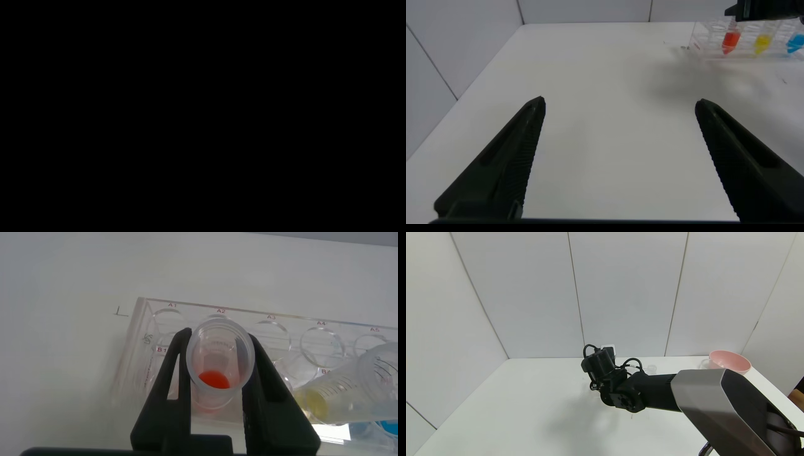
Of the spot at pixel (68,391) and the spot at pixel (332,285), nearest the camera position is the spot at pixel (68,391).
The distance from the camera to the spot at pixel (49,419) exceeds that to the spot at pixel (272,396) by 11 centimeters.
From the viewpoint of this photo, the spot at pixel (166,288) is 25 centimeters away.
Seen from the camera, the spot at pixel (52,335) lies at a depth of 22 centimeters.
Measured point to point, the spot at pixel (52,335) and the spot at pixel (274,250) are 29 centimeters apart.
The spot at pixel (274,250) appears at a camera distance of 27 centimeters.
Straight-line distance, the spot at pixel (272,396) to the spot at pixel (332,285): 24 centimeters.
